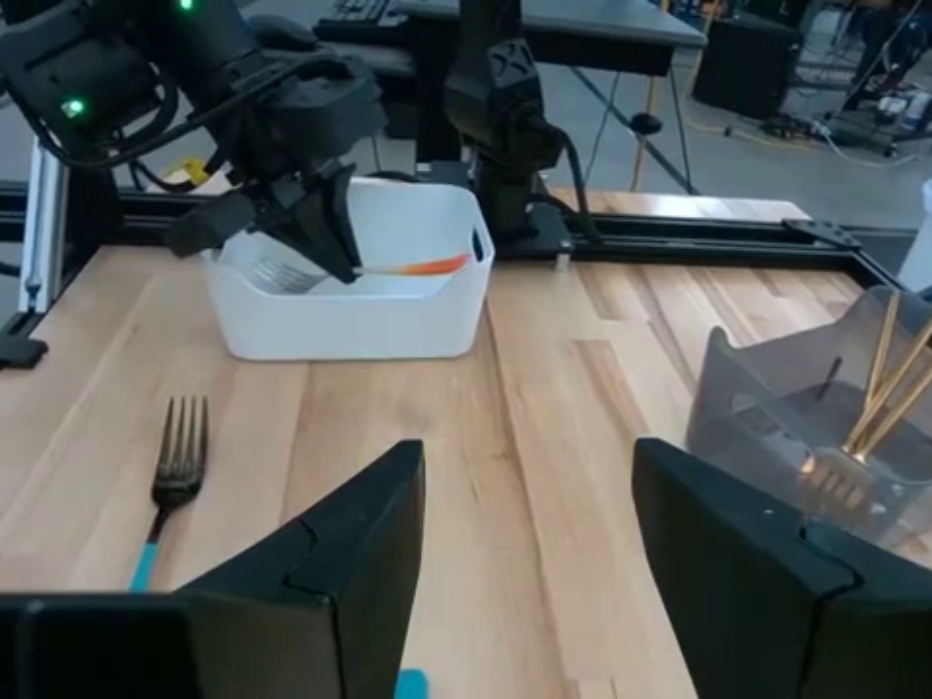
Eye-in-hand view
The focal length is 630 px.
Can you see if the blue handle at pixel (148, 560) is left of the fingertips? yep
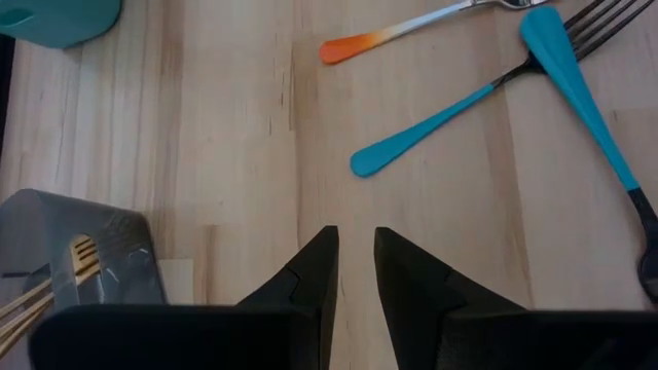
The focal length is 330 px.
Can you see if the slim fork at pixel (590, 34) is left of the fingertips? nope
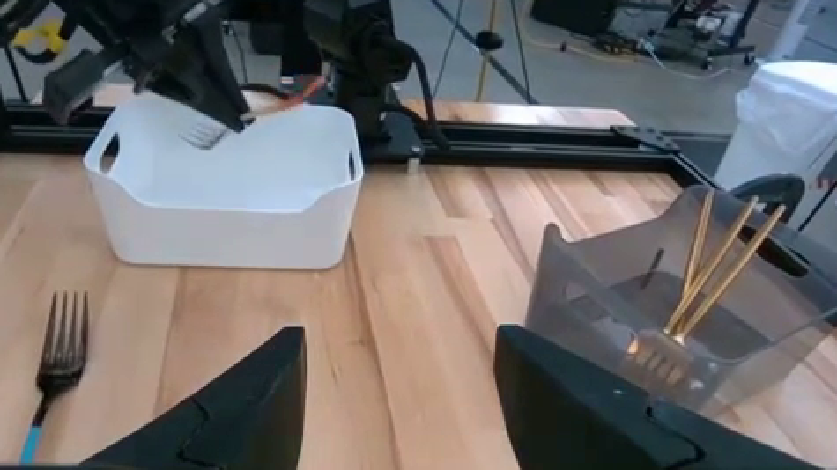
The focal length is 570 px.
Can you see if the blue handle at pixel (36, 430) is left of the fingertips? yep
